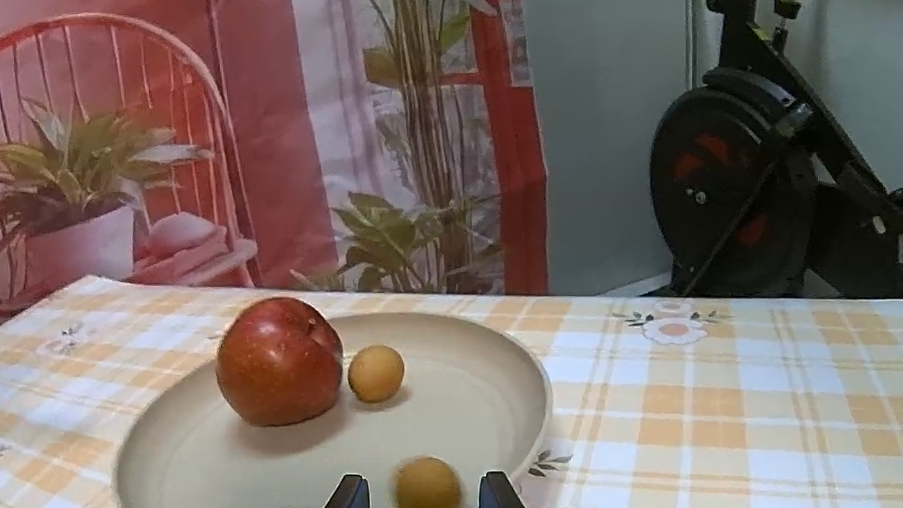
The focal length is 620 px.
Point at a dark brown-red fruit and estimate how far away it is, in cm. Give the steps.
Position in the image: (278, 359)
Opposite edges: (279, 297), (279, 425)
Apparent span = 425 - 297 = 128 px
Real span ≈ 6.1 cm
Depth = focal length × real span / apparent span = 620 × 6.1 / 128 = 29.5 cm
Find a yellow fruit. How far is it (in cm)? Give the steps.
Position in the image: (430, 497)
Opposite edges: (395, 493), (461, 493)
Apparent span = 461 - 395 = 66 px
Real span ≈ 2.3 cm
Depth = focal length × real span / apparent span = 620 × 2.3 / 66 = 21.6 cm
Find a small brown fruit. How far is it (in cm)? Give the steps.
Position in the image: (378, 367)
Opposite edges: (376, 345), (376, 402)
Apparent span = 402 - 345 = 57 px
Real span ≈ 2.8 cm
Depth = focal length × real span / apparent span = 620 × 2.8 / 57 = 30.5 cm
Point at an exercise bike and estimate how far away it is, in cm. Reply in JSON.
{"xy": [750, 218], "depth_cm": 110.3}
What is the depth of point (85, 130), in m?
0.619
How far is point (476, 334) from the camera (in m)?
0.316
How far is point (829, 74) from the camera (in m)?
1.042
